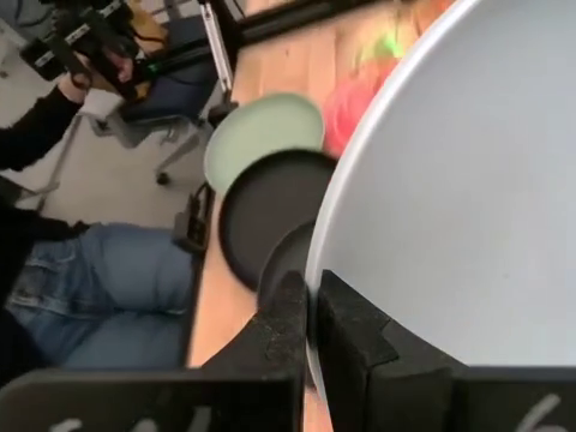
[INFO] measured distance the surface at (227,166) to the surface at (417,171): 0.52 metres
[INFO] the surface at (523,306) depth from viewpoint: 0.15 metres
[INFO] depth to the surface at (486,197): 0.13 metres
